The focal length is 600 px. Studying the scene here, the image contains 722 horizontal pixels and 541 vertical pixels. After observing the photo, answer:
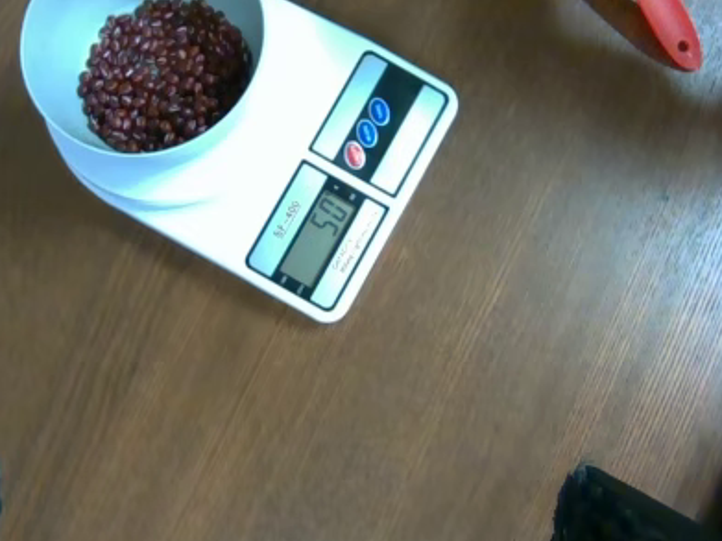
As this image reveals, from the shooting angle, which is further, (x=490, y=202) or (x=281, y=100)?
(x=490, y=202)

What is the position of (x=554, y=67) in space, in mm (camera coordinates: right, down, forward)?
(114, -121, 374)

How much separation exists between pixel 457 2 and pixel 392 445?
0.267 meters

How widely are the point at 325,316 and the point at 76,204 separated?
0.551 feet

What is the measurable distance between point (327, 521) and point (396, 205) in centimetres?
17.9

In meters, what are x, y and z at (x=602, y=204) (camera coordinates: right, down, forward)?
(0.137, -0.038, 0.363)

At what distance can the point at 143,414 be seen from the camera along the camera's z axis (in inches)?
13.03

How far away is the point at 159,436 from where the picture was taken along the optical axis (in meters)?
0.329

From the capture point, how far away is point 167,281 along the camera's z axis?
34.3 centimetres

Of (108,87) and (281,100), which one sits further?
(281,100)

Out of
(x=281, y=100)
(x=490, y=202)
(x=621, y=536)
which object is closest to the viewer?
(x=621, y=536)

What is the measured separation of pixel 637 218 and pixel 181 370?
0.902 ft

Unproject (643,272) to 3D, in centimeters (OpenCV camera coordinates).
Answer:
(15.7, 0.1, 35.8)

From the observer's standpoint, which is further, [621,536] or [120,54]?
[120,54]

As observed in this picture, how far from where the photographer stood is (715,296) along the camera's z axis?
35.8 centimetres

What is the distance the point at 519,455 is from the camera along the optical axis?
13.33 inches

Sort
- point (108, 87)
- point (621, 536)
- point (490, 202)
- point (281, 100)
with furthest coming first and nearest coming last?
point (490, 202), point (281, 100), point (108, 87), point (621, 536)

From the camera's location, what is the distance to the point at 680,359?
351 millimetres

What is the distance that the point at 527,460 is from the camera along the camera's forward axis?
1.110ft

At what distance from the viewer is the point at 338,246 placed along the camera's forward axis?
0.334 m

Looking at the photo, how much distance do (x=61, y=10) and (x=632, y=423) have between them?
373mm

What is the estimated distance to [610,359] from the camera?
1.146 ft

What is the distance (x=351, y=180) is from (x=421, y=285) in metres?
0.072
